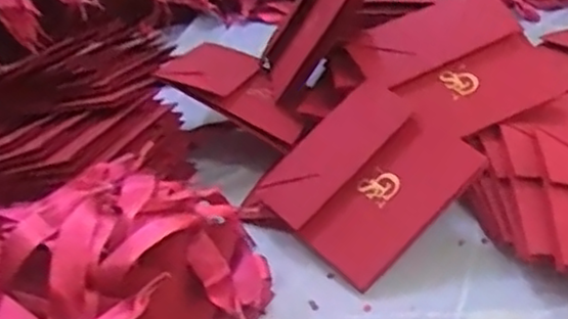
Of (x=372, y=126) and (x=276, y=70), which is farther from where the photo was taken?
(x=276, y=70)

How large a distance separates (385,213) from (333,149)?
0.076 m

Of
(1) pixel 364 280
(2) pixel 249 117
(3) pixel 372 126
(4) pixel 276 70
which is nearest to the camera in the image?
(1) pixel 364 280

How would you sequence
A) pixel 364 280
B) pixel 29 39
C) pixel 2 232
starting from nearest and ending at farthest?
pixel 2 232, pixel 364 280, pixel 29 39

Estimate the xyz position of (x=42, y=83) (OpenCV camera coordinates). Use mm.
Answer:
(-202, -64, 630)

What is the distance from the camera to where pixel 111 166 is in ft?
1.780

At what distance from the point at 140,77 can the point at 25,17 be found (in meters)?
0.334

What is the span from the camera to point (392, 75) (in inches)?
24.93

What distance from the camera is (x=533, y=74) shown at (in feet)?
2.172

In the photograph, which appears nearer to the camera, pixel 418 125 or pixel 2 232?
pixel 2 232

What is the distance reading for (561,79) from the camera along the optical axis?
2.232 feet

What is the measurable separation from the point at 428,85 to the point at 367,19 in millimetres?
117

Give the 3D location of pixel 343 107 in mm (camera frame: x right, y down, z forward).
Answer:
(51, -44, 632)

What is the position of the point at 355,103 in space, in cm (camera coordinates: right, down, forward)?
(6.1, -4.7, 62.4)

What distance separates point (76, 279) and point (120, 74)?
0.904ft

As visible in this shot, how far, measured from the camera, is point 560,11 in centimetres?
92.3

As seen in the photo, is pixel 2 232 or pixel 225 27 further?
pixel 225 27

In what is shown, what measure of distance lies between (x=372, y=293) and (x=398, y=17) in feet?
0.955

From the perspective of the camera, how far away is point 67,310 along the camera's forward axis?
43.0 centimetres

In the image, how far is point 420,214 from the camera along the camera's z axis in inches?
21.79

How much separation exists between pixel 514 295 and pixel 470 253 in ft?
0.189

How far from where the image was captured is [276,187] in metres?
0.610

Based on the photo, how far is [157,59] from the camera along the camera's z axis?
70.7 centimetres
